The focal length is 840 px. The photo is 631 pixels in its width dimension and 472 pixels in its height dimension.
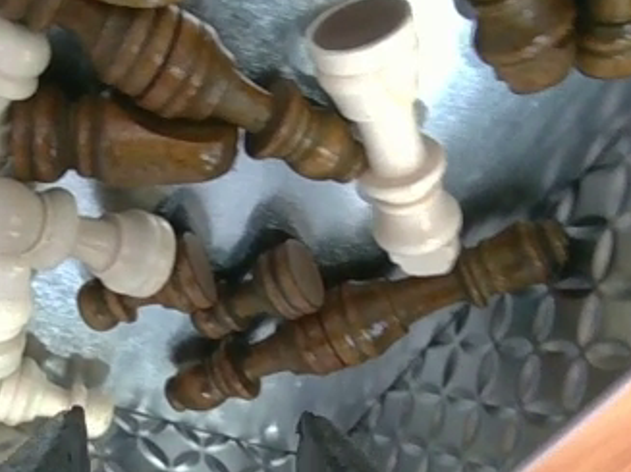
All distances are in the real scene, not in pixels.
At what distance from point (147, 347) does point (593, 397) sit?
94 millimetres

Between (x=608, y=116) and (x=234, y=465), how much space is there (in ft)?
0.38

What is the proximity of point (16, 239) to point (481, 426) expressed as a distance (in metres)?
0.10

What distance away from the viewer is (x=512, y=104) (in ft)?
0.54

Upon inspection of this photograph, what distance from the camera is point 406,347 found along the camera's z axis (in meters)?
0.20

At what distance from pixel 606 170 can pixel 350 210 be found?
49 millimetres

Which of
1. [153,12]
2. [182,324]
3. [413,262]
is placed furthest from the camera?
[182,324]

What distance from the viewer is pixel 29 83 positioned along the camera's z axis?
0.13m

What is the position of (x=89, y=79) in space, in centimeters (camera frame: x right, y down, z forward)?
(-4.0, -2.7, 14.5)

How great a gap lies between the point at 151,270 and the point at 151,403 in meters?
0.06

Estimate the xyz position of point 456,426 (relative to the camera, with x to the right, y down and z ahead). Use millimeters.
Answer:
(30, 41, 181)

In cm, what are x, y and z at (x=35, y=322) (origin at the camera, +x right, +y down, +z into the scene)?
(-6.2, 1.9, 17.8)

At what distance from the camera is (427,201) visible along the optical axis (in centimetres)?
15.5

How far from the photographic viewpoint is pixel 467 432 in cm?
17.7

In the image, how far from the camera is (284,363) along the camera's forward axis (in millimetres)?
178

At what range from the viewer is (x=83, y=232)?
0.15 metres

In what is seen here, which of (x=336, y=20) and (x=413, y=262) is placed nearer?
(x=336, y=20)

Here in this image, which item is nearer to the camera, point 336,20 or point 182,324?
point 336,20

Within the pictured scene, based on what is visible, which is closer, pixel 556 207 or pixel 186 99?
pixel 186 99

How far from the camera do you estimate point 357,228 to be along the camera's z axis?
0.579 ft

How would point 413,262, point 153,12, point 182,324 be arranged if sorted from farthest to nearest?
point 182,324 > point 413,262 > point 153,12

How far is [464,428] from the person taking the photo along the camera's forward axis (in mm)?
179

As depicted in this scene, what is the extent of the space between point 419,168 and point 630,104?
0.146 ft
